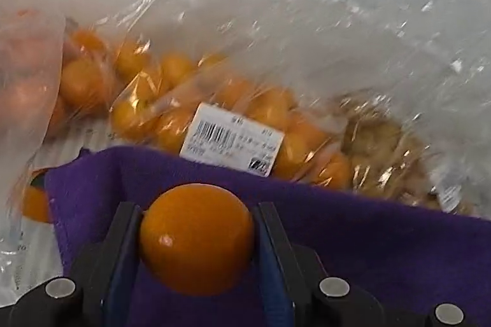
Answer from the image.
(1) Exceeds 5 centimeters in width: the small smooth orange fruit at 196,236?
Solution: No.
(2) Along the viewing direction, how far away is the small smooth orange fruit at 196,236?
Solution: 9.7 centimeters.
